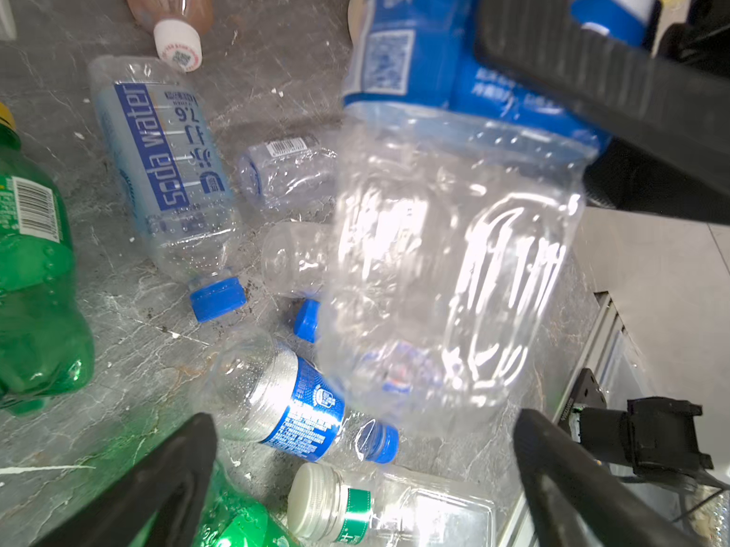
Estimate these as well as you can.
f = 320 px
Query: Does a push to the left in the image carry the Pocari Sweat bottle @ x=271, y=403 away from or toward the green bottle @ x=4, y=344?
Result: Toward.
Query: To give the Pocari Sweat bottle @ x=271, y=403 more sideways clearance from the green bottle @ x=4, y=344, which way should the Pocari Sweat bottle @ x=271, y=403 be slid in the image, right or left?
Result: Right.
